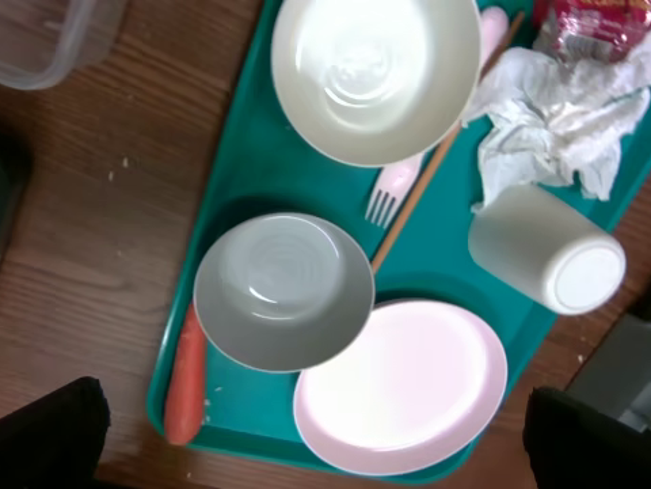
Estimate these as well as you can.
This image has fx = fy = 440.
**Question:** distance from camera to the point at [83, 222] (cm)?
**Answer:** Around 30.3cm

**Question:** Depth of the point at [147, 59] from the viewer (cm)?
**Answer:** Around 27.1cm

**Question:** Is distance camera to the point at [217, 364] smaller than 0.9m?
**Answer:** Yes

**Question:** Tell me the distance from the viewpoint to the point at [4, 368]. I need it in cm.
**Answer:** Around 33.8cm

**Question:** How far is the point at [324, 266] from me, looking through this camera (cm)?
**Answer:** Around 33.2cm

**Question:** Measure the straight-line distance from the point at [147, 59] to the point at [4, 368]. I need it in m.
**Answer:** Around 0.264m

